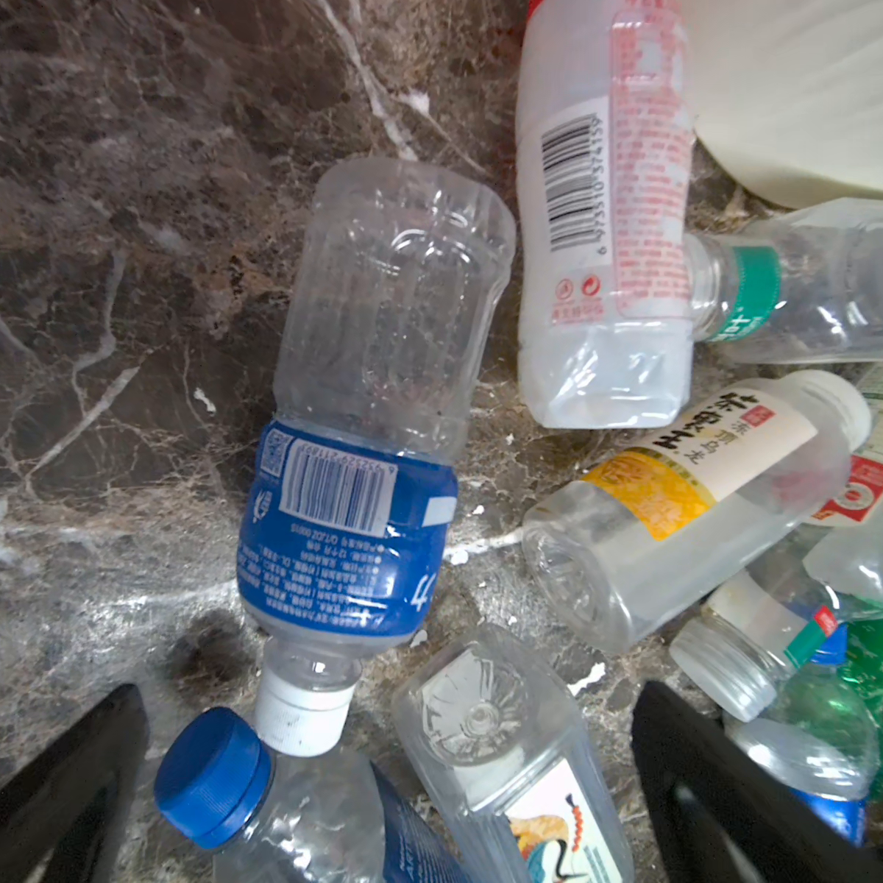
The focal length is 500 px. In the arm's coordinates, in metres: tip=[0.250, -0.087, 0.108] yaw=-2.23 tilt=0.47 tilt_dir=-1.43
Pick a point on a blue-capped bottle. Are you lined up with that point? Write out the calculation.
Blue-capped bottle: at (213, 777)
Where the gripper would land: (342, 618)
Offset right in the picture ≈ -0.035 m
Offset up in the picture ≈ -0.050 m
Picture right, in the arm's axes = (cos(yaw), sin(yaw)) = (cos(-2.23), sin(-2.23)) = (-0.612, -0.790)
Picture up, in the arm's axes = (-sin(yaw), cos(yaw)) = (0.790, -0.612)
Move = offset right × picture right + offset up × picture up = -0.035 × (-0.612, -0.790) + (-0.050) × (0.790, -0.612) = (-0.018, 0.058) m
Goal = tip + move = (0.250, -0.087) + (-0.018, 0.058) = (0.232, -0.029) m
Distance to move = √((-0.018)² + 0.058²) = 0.061 m
Lined up (within 0.02 m)? 0.061 ≥ 0.02, so no
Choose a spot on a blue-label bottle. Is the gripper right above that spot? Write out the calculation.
Blue-label bottle: at (350, 527)
Where the gripper would land: (342, 618)
Offset right in the picture ≈ 0.003 m
Offset up in the picture ≈ 0.022 m
Picture right, in the arm's axes = (cos(yaw), sin(yaw)) = (cos(-2.23), sin(-2.23)) = (-0.612, -0.790)
Picture up, in the arm's axes = (-sin(yaw), cos(yaw)) = (0.790, -0.612)
Move = offset right × picture right + offset up × picture up = 0.003 × (-0.612, -0.790) + 0.022 × (0.790, -0.612) = (0.016, -0.016) m
Goal = tip + move = (0.250, -0.087) + (0.016, -0.016) = (0.266, -0.103) m
Distance to move = √(0.016² + (-0.016)²) = 0.023 m
Lined up (within 0.02 m)? 0.023 ≥ 0.02, so no
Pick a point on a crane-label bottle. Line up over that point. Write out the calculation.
Crane-label bottle: at (503, 756)
Where the gripper would land: (342, 618)
Offset right in the picture ≈ 0.055 m
Offset up in the picture ≈ -0.058 m
Picture right, in the arm's axes = (cos(yaw), sin(yaw)) = (cos(-2.23), sin(-2.23)) = (-0.612, -0.790)
Picture up, in the arm's axes = (-sin(yaw), cos(yaw)) = (0.790, -0.612)
Move = offset right × picture right + offset up × picture up = 0.055 × (-0.612, -0.790) + (-0.058) × (0.790, -0.612) = (-0.079, -0.008) m
Goal = tip + move = (0.250, -0.087) + (-0.079, -0.008) = (0.171, -0.095) m
Distance to move = √((-0.079)² + (-0.008)²) = 0.079 m
Lined up before moving (within 0.02 m)? 0.079 ≥ 0.02, so no
